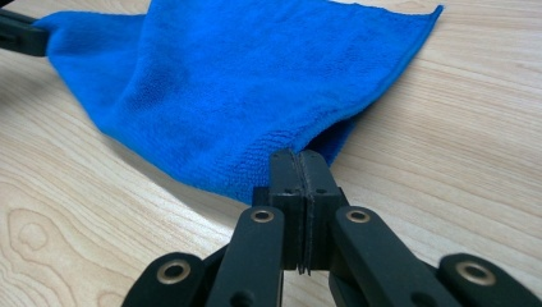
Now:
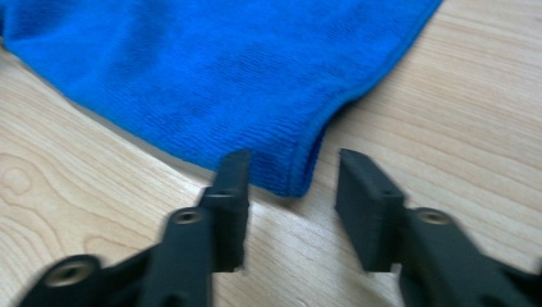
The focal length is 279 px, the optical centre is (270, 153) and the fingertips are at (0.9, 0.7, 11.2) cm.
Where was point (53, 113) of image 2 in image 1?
[68, 166]
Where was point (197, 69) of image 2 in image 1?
[204, 111]
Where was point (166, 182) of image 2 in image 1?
[176, 235]
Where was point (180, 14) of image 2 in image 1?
[186, 58]
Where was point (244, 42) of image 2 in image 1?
[247, 86]
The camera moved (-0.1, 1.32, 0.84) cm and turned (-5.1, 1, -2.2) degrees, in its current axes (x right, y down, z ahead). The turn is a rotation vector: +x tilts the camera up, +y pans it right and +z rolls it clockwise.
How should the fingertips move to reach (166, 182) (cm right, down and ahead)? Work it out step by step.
Match in image 1: (176, 235)
Lens distortion: small
With the camera's turn undone = (176, 235) rotated by (5.1, -1, 2.2) degrees = (170, 205)
Parallax in y = 205 − 182 = 23 px
Pixels from centre = 205 − 153 = 52 px
Depth = (focal length × move down − pixels from centre × move ahead) ÷ parallax = (279 × 1.32 − 52 × 0.84) ÷ 23 = (368.28 − 43.68) ÷ 23 = 324.6 ÷ 23 = 14.1 cm
Right of the camera = (x − centre x) × depth ÷ focal length = (166 − 270) × 14.1 ÷ 279 = -5.3 cm
Down from the camera = (y − centre y) × depth ÷ focal length = (182 − 153) × 14.1 ÷ 279 = 1.5 cm
Offset = (right, down, depth) − fingertips = (-5.3, 1.5, 14.1) − (0.9, 0.7, 11.2) = (-6.2, 0.8, 2.9) cm
If I closed now, would that point be between the fingertips? no
